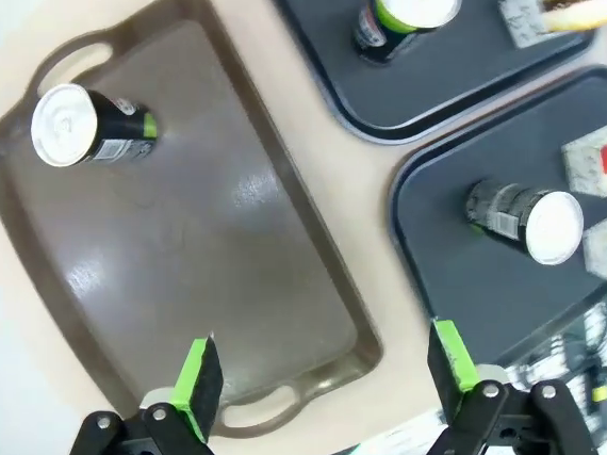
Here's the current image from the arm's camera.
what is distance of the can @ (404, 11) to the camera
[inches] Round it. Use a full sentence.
The can @ (404, 11) lies at roughly 8 in from the camera.
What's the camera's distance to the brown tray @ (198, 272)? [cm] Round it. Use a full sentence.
The brown tray @ (198, 272) lies at roughly 34 cm from the camera.
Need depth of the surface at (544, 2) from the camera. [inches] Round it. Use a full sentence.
Relative to the camera, the surface at (544, 2) sits at a depth of 10 in.
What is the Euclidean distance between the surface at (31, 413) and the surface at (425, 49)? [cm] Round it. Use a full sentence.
The surface at (31, 413) and the surface at (425, 49) sit about 63 cm from each other.
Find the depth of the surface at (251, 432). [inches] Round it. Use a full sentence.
The estimated depth of the surface at (251, 432) from the camera is 14 in.
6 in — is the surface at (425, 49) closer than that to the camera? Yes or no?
no
